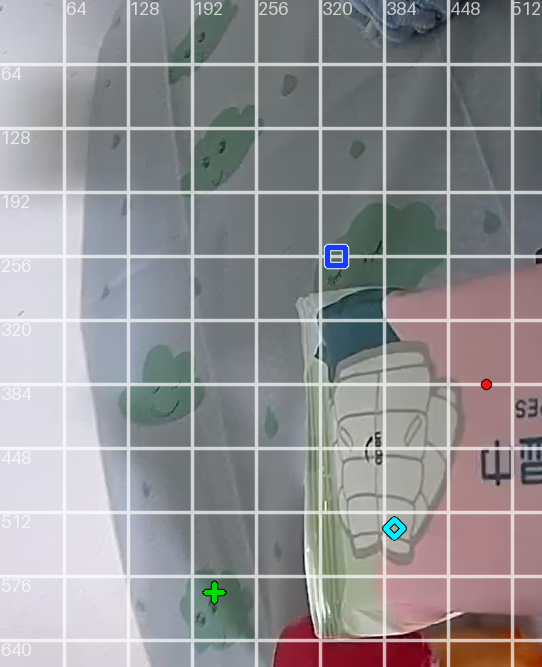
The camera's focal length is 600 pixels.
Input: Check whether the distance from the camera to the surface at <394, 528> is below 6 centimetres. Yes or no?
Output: No.
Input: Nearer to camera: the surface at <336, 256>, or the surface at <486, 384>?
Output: The surface at <486, 384>.
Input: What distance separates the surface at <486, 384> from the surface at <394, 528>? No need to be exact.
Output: About 4 centimetres.
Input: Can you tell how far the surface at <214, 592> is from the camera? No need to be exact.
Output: About 30 centimetres.
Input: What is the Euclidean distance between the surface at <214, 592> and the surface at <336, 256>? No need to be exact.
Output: About 18 centimetres.
